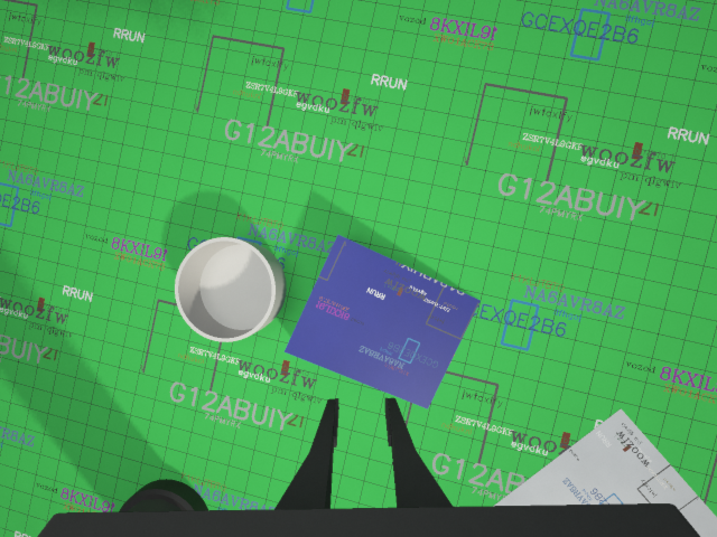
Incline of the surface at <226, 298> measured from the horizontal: 0°
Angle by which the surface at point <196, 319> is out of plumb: 2°
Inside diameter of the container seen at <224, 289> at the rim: 8.4 centimeters
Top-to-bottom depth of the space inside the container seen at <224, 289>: 3.5 centimeters
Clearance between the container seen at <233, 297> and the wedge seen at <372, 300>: 2.4 centimeters
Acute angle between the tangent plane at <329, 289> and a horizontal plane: 15°
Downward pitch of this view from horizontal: 84°
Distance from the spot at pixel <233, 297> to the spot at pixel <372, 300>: 13.6 centimeters
